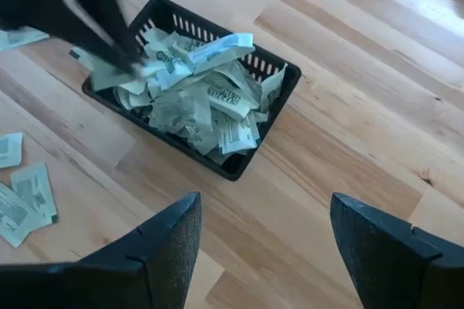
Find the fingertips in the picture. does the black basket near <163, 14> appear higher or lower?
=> higher
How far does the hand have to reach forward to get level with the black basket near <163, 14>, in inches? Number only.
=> 7.7
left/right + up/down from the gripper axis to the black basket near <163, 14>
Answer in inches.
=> left: 3.5 and up: 3.5
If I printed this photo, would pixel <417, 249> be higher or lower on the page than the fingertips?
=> lower
